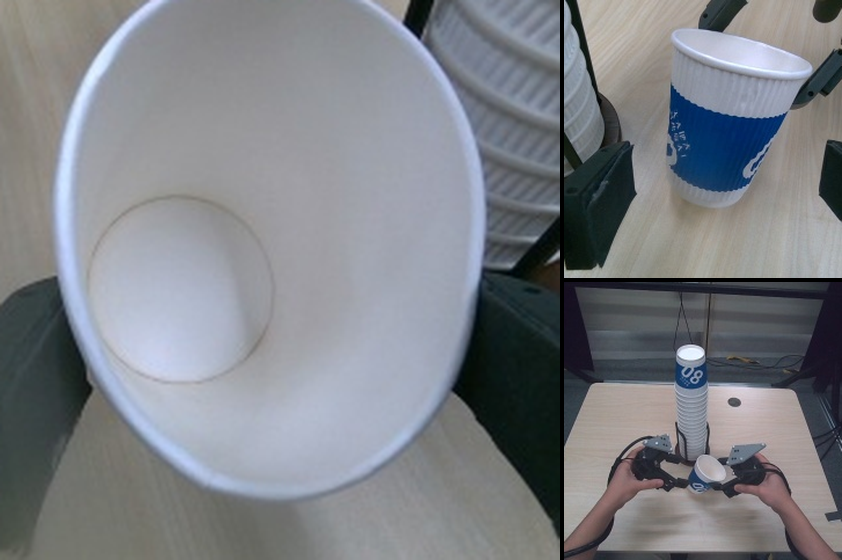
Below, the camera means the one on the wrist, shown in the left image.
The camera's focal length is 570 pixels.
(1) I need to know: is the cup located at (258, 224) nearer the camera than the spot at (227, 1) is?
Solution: no
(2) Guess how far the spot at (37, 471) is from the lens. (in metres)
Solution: 0.071 m
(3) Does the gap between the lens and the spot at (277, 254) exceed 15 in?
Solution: no
